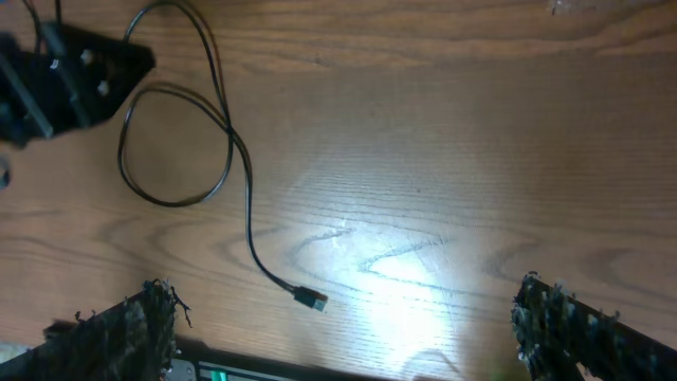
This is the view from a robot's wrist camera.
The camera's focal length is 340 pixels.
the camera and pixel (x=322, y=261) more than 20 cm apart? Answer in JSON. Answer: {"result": true}
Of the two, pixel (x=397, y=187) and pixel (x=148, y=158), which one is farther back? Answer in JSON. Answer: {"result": "pixel (x=148, y=158)"}
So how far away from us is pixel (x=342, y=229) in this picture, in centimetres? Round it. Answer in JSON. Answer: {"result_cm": 40}
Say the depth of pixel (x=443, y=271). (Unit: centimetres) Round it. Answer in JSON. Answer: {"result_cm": 38}
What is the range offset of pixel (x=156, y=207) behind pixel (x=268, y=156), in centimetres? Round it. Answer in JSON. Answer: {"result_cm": 6}
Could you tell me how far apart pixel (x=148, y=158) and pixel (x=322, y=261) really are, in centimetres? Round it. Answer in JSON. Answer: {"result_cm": 27}
